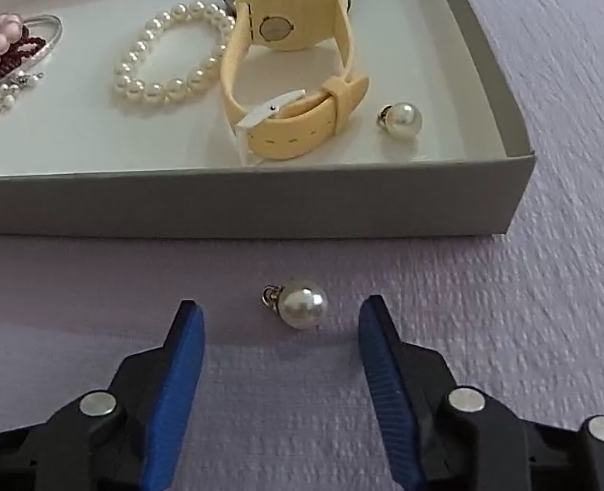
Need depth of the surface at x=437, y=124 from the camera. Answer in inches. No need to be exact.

7 inches

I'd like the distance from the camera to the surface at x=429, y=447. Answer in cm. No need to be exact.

7 centimetres

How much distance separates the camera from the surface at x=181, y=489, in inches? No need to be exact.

4 inches

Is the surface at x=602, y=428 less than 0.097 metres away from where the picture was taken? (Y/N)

Y

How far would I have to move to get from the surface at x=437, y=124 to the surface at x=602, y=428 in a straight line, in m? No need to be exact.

0.13 metres

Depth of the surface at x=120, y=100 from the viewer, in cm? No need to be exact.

19 centimetres

